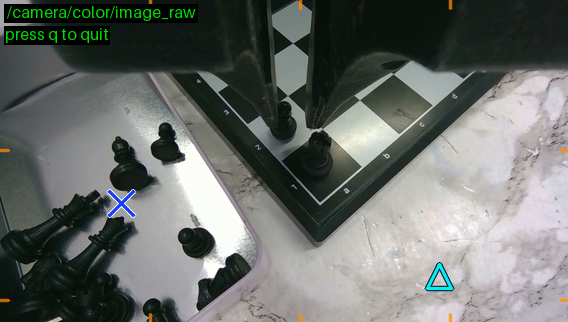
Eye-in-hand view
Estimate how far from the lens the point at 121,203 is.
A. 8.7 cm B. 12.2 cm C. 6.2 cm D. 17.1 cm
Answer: D
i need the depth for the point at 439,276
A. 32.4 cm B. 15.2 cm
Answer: B
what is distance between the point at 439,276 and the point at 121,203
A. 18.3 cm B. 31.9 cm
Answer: A
